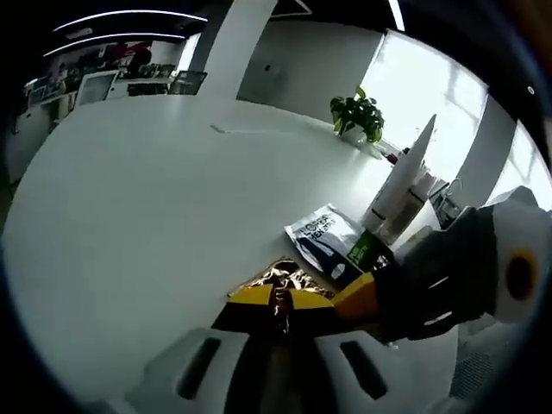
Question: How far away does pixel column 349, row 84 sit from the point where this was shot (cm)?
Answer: Roughly 202.9 centimetres

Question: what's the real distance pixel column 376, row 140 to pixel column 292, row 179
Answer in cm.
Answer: Roughly 97.3 centimetres

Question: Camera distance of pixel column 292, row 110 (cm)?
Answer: Roughly 267.6 centimetres

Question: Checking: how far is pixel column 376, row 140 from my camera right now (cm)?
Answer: Roughly 96.2 centimetres

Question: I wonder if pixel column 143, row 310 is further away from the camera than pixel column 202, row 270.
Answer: No

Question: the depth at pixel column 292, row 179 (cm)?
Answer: Roughly 27.8 centimetres

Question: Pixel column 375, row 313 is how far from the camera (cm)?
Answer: Roughly 8.4 centimetres

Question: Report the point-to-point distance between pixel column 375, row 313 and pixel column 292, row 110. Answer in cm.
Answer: Roughly 307.1 centimetres

